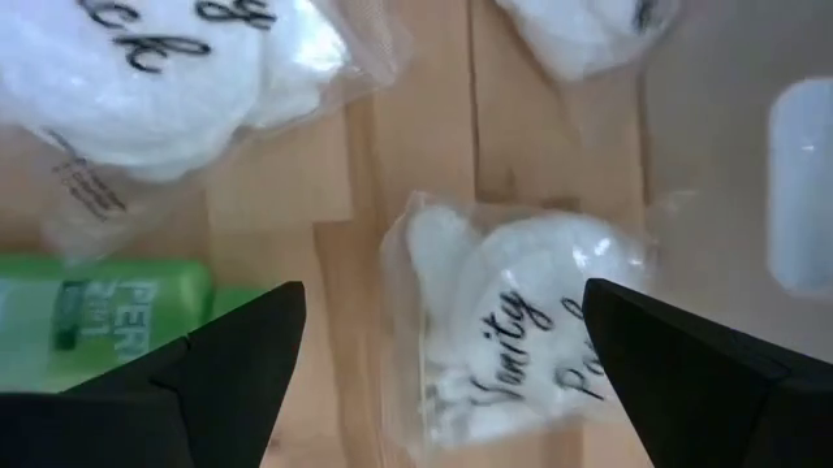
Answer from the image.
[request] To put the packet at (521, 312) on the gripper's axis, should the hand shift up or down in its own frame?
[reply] down
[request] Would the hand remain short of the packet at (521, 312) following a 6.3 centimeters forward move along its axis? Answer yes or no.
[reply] no
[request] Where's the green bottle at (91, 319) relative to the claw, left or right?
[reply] left
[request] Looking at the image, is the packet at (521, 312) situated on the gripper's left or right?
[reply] right
